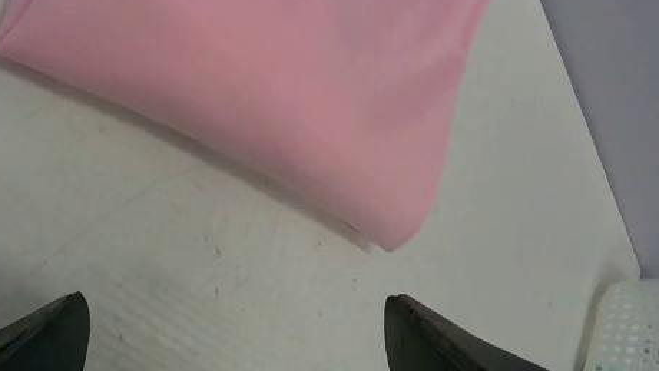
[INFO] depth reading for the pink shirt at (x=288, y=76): 205 mm
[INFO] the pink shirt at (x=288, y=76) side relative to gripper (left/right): right
